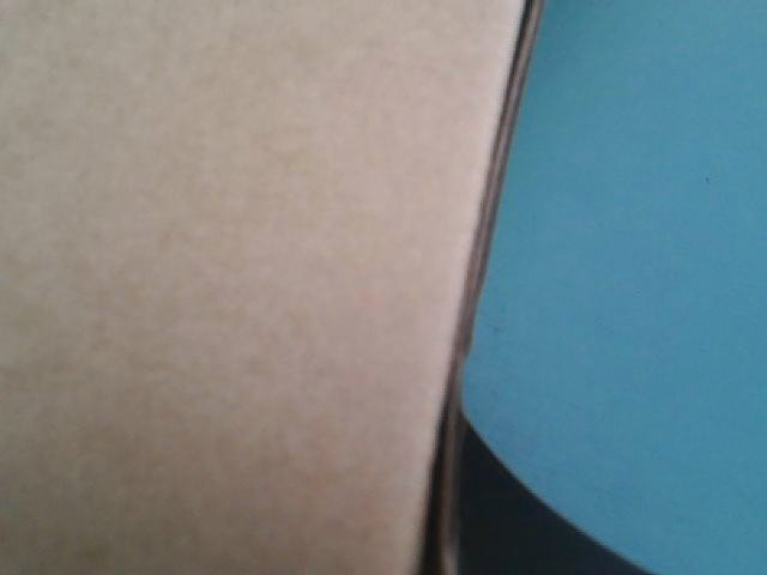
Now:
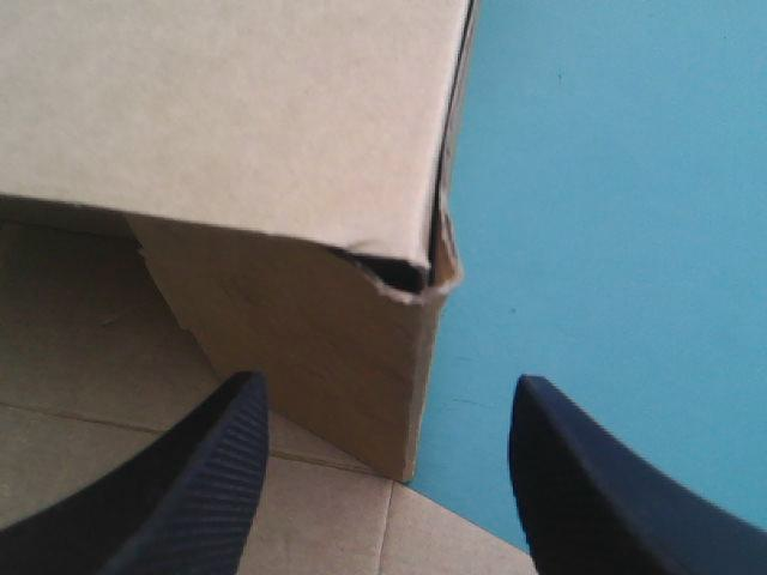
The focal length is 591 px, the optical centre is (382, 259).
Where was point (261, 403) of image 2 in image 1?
on the gripper
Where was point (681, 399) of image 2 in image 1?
out of view
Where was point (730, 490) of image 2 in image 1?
out of view
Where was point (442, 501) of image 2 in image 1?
out of view
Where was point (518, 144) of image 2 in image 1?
[637, 289]
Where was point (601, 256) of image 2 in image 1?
[734, 498]
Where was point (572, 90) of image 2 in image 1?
[730, 217]
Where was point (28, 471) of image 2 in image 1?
out of view
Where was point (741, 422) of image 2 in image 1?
out of view
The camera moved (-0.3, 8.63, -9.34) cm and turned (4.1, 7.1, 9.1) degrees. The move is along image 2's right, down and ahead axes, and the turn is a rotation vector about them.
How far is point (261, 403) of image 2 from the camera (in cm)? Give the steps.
In image 1: it moves with the camera, so can't triangulate
Depth: about 11.6 cm
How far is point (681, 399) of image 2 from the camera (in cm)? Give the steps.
In image 1: out of view, so can't triangulate
Depth: about 28.6 cm
